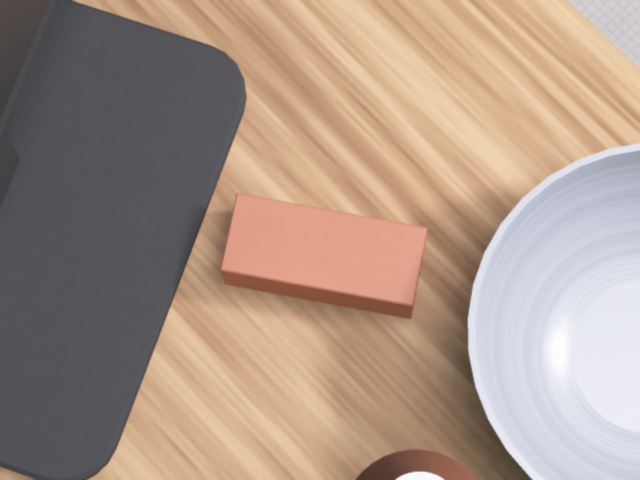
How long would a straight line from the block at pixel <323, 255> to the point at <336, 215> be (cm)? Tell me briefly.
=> Best guess: 2.0 centimetres.
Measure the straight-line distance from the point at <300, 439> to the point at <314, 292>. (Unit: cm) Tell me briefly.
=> roughly 6.7 centimetres
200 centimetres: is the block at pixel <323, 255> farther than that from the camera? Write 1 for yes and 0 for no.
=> 0
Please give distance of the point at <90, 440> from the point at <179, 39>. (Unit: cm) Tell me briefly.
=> Around 19.5 centimetres.
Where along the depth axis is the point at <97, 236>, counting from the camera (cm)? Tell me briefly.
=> Around 79.3 centimetres.
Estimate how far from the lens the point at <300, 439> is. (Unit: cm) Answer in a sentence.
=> It's 77.8 centimetres away.
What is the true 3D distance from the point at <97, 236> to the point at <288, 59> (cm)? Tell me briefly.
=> Looks like 12.6 centimetres.
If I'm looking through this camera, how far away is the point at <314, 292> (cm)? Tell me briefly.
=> Around 77.4 centimetres.
